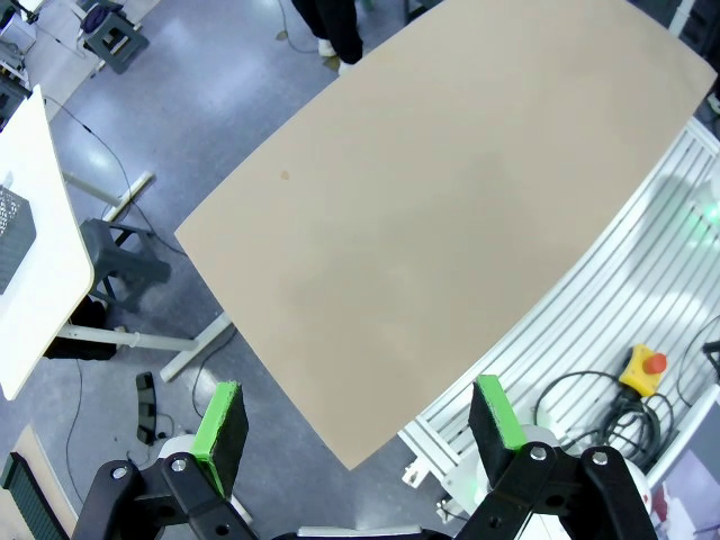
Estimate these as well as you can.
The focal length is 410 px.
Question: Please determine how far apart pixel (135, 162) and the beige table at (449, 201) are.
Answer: Close to 2.07 m.

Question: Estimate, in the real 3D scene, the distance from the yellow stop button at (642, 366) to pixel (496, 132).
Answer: About 0.52 m.

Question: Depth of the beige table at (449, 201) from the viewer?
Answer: Roughly 0.69 m.

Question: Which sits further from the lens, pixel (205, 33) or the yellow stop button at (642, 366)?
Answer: Pixel (205, 33).

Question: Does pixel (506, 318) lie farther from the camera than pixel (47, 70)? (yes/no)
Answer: no

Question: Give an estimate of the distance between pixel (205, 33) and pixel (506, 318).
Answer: approx 2.57 m

